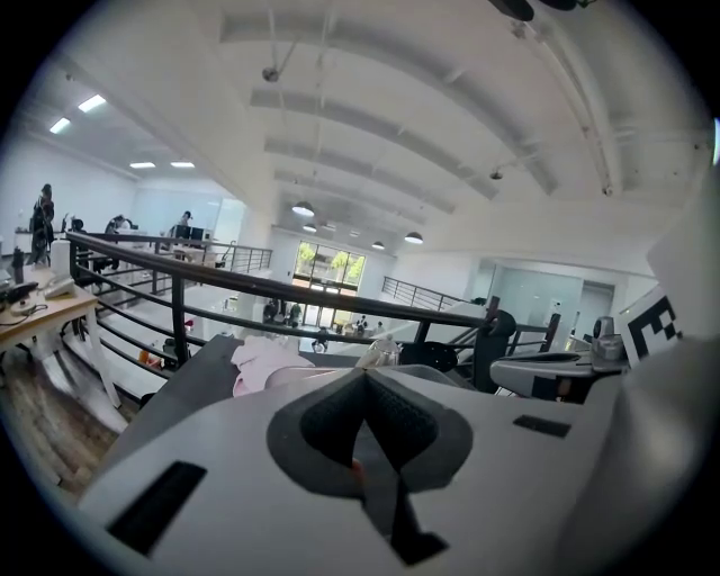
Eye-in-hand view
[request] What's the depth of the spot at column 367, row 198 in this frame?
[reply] approx. 17.2ft
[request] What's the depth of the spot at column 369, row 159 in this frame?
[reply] approx. 11.5ft
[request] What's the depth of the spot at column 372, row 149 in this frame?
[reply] approx. 10.2ft
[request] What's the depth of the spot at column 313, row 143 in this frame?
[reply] approx. 10.3ft
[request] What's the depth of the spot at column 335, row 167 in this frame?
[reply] approx. 12.1ft
